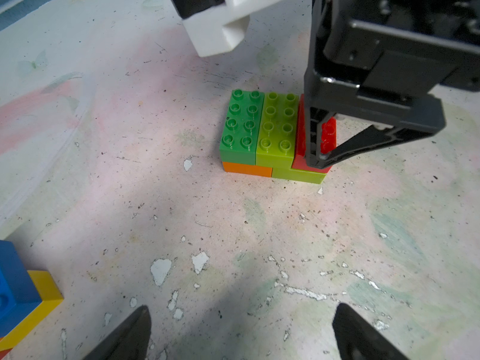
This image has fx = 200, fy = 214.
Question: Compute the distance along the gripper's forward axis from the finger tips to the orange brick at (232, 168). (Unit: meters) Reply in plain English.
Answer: Projected onto the approach axis, the distance from the fingertips to the orange brick at (232, 168) comes to 0.120 meters.

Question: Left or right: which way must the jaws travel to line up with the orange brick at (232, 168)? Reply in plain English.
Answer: In this image, the orange brick at (232, 168) sits on the gripper's left.

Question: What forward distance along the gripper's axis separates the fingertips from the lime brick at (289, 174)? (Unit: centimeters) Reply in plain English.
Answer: The forward offset of the lime brick at (289, 174) from the gripper's fingertips along the tool axis is 11.0 centimeters.

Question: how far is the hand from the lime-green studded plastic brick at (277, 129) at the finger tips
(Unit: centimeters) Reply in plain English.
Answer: The distance from the fingertips to the lime-green studded plastic brick at (277, 129) is 12.8 centimeters.

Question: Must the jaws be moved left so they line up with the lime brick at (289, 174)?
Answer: no

